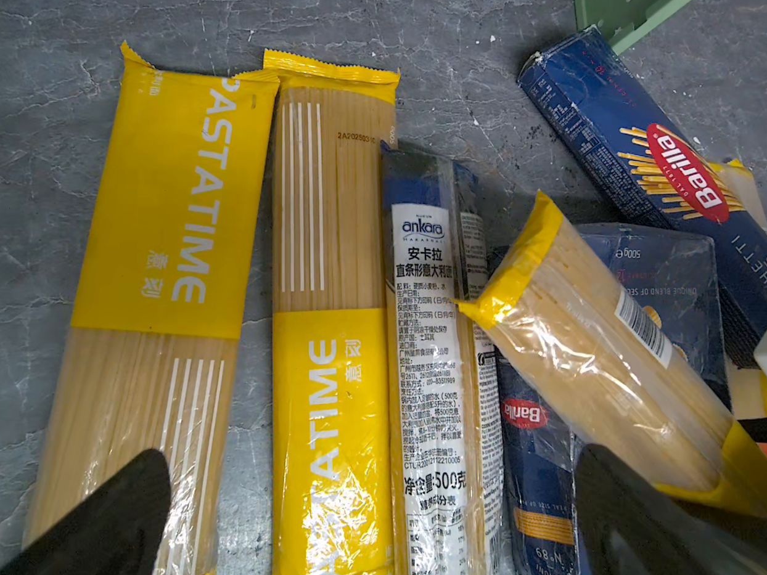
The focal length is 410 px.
Input: How far off is the blue pouch located at column 533, row 465 from the hand's fingertips in m? Just the number.
Output: 0.191
Input: How far is the blue box located at column 666, row 171 displaced sideways from the gripper fingers in m? Just the number. Use signs: + is right.
Output: 0.215
Input: Robot, how far forward along the gripper's axis is the blue box located at column 666, row 171 from your fingertips in m? Just the number.
Output: 0.231
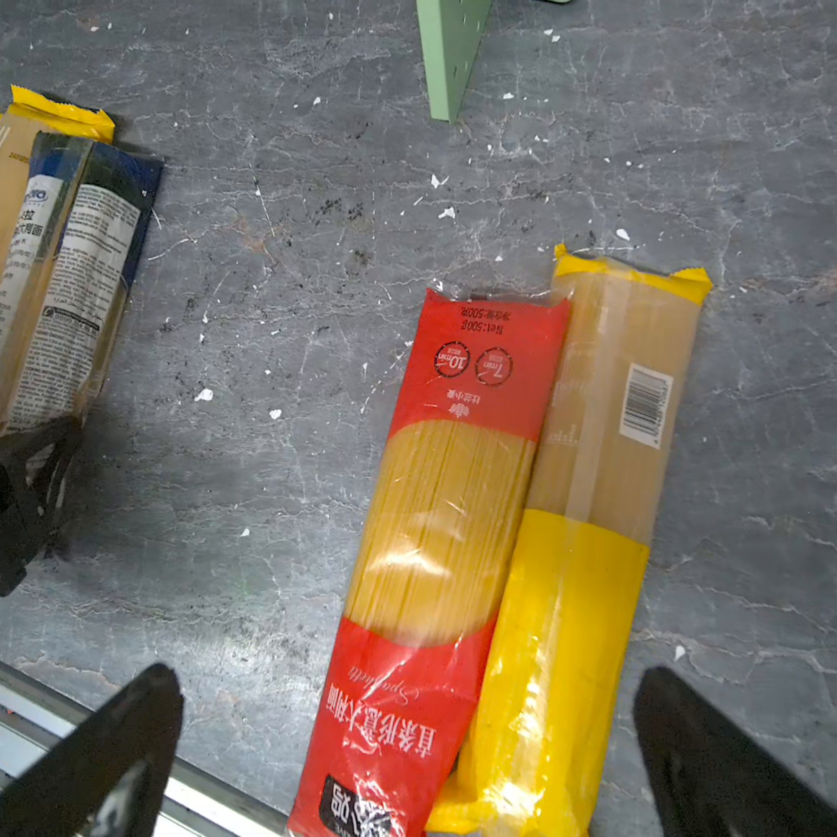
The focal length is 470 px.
Input: How far off is the red-ended pack located at column 443, row 522 from the hand's fingertips in m? Just the number.
Output: 0.150
Input: How far is the yellow-ended pack located at column 580, row 580 displaced sideways from the gripper fingers in m? Just the number. Count right as positive.
Output: 0.077
Input: Robot, how far forward along the gripper's axis is the yellow-ended pack located at column 580, row 580 from your fingertips in m? Just the number.
Output: 0.105
